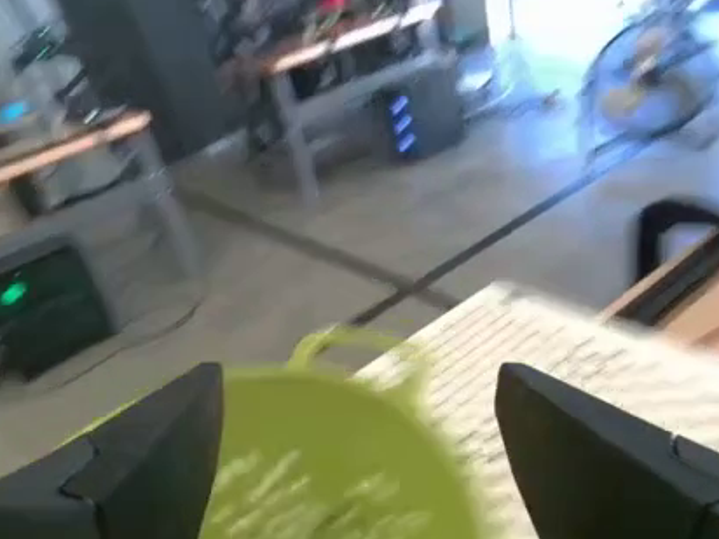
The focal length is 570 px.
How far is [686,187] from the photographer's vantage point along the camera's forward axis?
2642mm

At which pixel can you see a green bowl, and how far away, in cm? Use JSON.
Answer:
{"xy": [335, 492], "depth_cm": 18.2}

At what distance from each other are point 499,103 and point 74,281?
10.563 feet

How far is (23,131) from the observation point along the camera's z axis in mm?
2653

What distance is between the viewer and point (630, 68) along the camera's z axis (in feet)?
10.04

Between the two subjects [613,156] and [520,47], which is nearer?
[613,156]

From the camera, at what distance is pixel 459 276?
2.41 meters

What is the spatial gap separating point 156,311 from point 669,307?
2.67 m

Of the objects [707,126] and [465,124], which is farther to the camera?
[465,124]

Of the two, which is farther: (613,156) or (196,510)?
(613,156)

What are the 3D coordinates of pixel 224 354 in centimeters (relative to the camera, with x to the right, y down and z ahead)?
(-56.9, 35.9, 232.8)

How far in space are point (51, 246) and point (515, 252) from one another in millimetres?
2099

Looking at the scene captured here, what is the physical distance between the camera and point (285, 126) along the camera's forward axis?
11.665 feet

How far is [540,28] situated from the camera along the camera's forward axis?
4492 mm

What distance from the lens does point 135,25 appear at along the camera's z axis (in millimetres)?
3651

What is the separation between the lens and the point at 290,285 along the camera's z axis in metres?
2.72

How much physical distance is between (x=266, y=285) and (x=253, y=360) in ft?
2.02

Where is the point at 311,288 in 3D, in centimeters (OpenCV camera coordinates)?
(-22.8, 9.1, 263.3)
